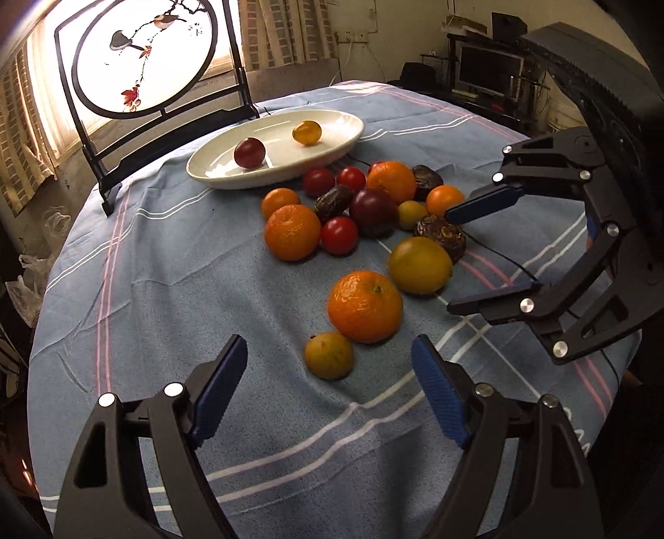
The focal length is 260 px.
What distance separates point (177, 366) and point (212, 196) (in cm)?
21.4

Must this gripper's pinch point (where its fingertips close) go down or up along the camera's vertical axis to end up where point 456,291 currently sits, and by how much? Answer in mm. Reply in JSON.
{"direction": "up", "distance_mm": 22}

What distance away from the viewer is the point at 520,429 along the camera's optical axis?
0.052m

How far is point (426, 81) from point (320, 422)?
1.469 m

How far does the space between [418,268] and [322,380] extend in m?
0.085

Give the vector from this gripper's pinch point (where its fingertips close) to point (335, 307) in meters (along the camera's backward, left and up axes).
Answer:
(-0.006, -0.004, 0.016)

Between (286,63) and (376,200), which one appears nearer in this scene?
(376,200)

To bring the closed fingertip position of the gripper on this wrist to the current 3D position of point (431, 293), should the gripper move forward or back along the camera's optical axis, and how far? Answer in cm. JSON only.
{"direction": "forward", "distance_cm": 2.0}

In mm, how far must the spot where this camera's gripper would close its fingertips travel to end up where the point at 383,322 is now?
31

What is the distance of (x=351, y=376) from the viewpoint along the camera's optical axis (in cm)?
13.2

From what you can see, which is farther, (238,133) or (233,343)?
(238,133)

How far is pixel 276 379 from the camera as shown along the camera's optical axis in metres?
0.134

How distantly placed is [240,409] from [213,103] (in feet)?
4.013

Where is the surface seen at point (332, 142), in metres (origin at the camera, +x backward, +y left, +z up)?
(-0.330, -0.006, 0.185)

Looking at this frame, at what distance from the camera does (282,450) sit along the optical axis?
0.354ft

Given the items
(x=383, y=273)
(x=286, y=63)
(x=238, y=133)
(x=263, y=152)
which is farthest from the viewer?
(x=286, y=63)

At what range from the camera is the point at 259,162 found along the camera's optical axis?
0.996ft

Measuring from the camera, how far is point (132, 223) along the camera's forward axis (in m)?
0.248

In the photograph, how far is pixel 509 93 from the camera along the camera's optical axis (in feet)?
2.650

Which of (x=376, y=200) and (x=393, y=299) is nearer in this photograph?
(x=393, y=299)

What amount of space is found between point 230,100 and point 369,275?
3.927ft

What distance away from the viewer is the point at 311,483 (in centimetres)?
9.4

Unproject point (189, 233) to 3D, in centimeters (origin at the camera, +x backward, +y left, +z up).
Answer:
(-23.9, 14.6, 4.2)

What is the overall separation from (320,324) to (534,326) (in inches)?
4.83

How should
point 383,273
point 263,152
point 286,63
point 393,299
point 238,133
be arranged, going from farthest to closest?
point 286,63
point 238,133
point 263,152
point 383,273
point 393,299

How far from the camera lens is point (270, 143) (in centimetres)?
36.0

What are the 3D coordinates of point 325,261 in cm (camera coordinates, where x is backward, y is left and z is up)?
(-19.2, 0.2, 0.8)
